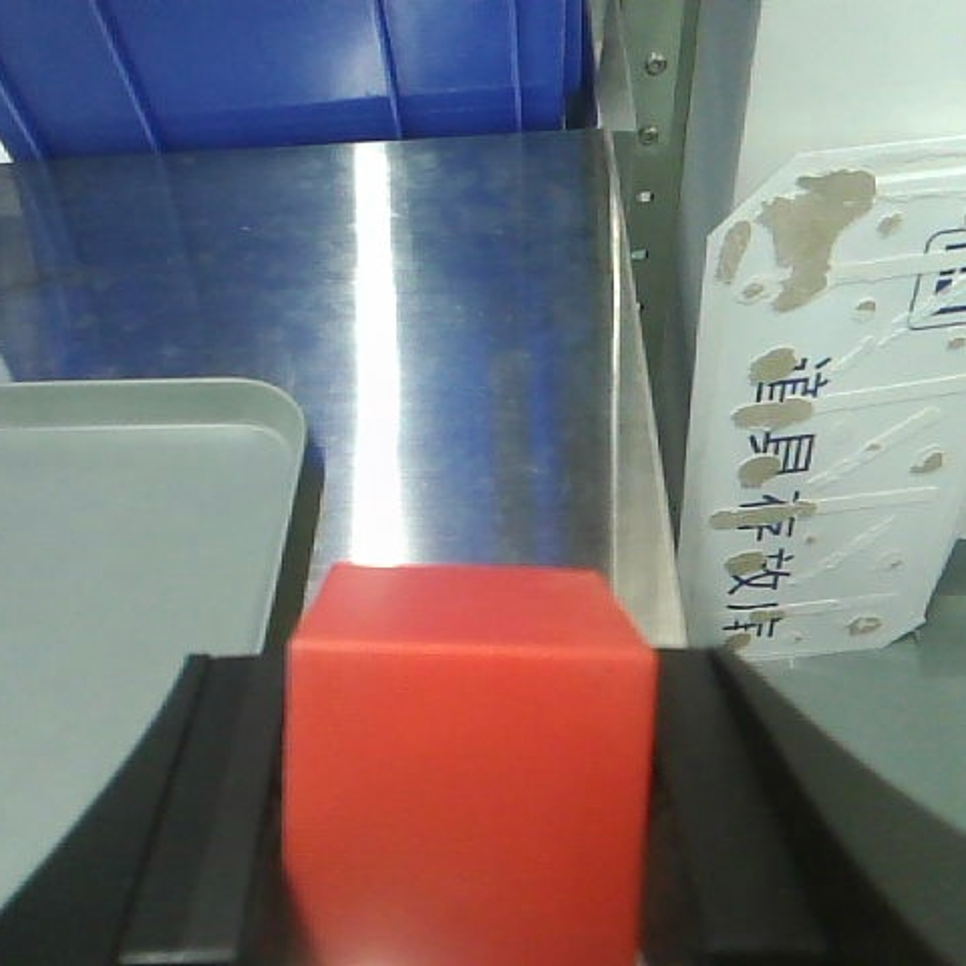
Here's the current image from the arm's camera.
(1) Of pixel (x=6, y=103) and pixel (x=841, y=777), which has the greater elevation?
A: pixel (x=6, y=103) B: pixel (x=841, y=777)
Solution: B: pixel (x=841, y=777)
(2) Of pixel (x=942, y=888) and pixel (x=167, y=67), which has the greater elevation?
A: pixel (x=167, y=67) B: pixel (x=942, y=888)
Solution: B: pixel (x=942, y=888)
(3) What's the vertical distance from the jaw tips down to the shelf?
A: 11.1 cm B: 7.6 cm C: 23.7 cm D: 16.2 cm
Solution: D: 16.2 cm
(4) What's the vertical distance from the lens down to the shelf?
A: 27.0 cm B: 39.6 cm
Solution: A: 27.0 cm
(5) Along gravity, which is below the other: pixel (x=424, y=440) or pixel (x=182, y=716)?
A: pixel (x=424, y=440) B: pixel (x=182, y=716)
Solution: A: pixel (x=424, y=440)
